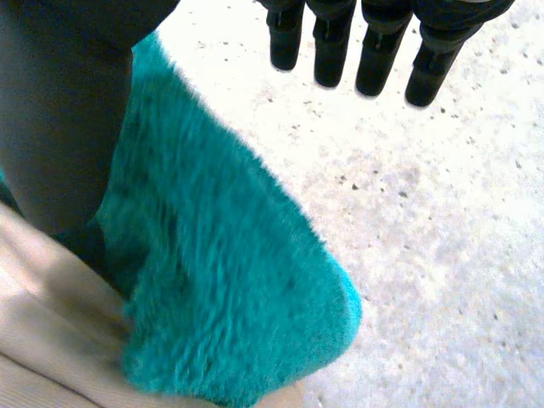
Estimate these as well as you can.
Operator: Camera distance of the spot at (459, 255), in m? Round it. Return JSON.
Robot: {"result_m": 0.50}
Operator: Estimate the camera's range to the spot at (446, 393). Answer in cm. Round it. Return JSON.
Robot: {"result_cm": 50}
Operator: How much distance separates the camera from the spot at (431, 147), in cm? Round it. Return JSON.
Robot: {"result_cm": 51}
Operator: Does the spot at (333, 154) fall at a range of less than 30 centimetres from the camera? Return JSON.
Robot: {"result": false}
